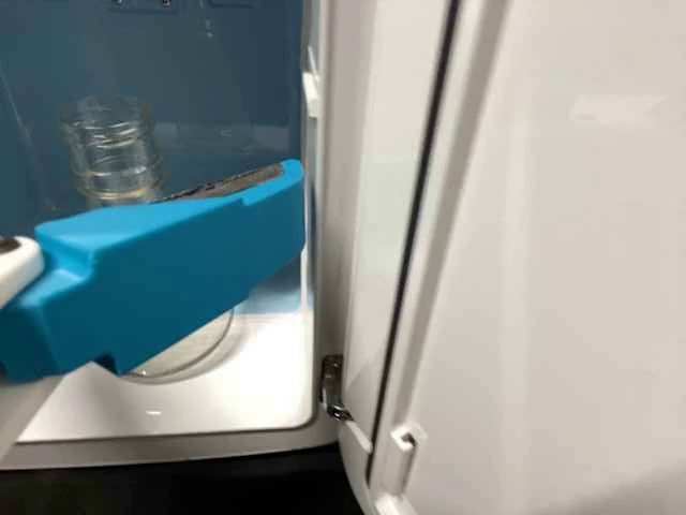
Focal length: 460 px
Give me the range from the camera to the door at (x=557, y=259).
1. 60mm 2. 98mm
2. 98mm
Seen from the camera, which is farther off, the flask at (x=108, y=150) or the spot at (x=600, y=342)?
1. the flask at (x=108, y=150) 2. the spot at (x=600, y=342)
1. the flask at (x=108, y=150)
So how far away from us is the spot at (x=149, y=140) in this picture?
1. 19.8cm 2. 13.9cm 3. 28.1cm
1. 19.8cm
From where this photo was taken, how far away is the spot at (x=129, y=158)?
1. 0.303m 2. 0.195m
2. 0.195m
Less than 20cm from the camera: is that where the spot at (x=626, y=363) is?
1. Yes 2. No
1. Yes
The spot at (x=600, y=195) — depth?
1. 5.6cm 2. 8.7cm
2. 8.7cm
